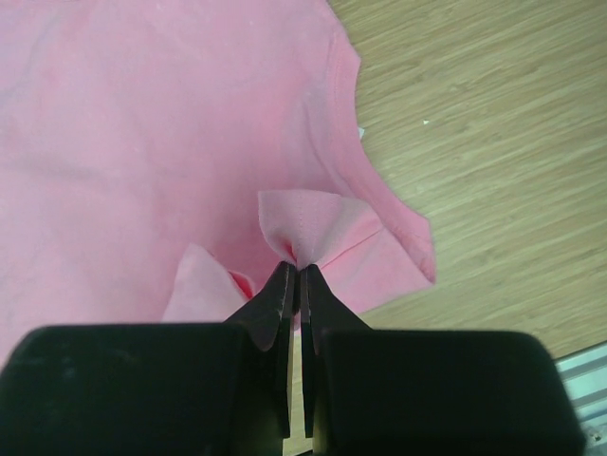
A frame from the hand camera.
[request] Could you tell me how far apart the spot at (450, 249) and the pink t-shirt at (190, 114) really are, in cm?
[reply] 24.8 centimetres
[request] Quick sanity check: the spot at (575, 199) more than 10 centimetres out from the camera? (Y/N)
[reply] Y
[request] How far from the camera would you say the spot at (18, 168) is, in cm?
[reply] 31.6 centimetres
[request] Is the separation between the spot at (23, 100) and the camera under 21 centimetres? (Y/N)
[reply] N
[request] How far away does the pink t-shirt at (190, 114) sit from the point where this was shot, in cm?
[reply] 30.9 centimetres
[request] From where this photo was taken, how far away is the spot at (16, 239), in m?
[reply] 0.324 metres
